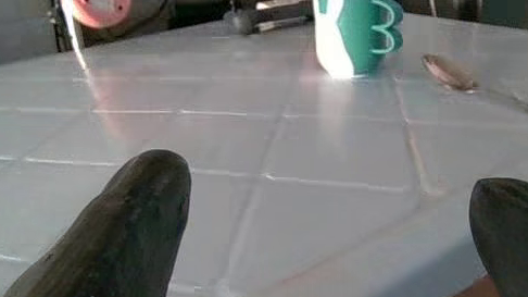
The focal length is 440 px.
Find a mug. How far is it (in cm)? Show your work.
Pixel: (355, 17)
Endpoints: (315, 31), (395, 27)
Apparent size = √((395 − 315)² + (31 − 27)²) = 80 px
True size ≈ 8.8 cm
Depth = focal length × true size ÷ apparent size = 440 × 8.8 ÷ 80 = 48.4 cm
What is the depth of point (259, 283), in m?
0.215
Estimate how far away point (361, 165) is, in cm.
31.0
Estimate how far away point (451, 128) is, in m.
0.355
